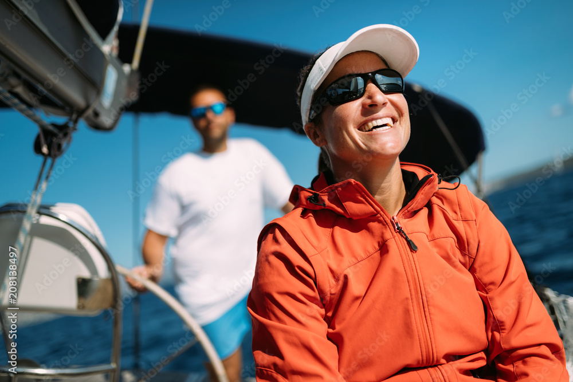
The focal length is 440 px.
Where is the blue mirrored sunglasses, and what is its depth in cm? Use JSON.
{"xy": [204, 109], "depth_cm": 147.2}
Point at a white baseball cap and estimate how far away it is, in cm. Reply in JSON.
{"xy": [360, 41], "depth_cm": 76.0}
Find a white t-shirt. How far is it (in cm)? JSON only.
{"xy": [216, 221], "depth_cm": 138.3}
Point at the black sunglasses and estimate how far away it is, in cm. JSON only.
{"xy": [357, 88], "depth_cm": 75.4}
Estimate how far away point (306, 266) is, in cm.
69.2
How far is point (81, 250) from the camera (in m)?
1.069
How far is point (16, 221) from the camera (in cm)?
102.8
